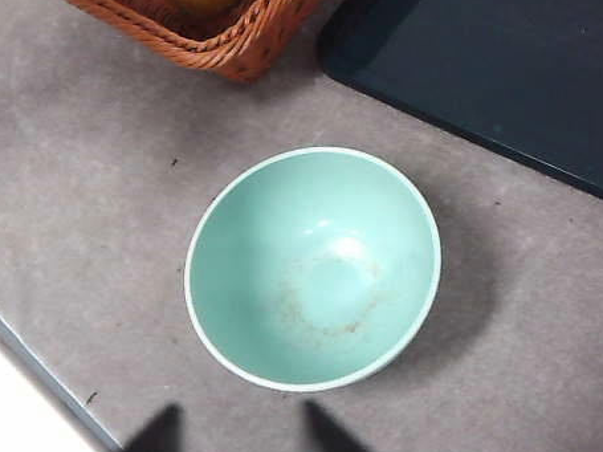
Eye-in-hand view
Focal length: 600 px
Up or down from the gripper's aim in the wrist cam: how far to the basket located at (x=237, y=44)? 7.3 centimeters up
Camera view: the teal bowl located at (x=312, y=276) left or right of the gripper? right
Does the TCP fall short of the basket located at (x=237, y=44) after 12 centimeters along its heading? (yes/no) yes
How far in front of the end effector tip, along its axis, is the teal bowl located at (x=312, y=276)? around 20.4 centimeters
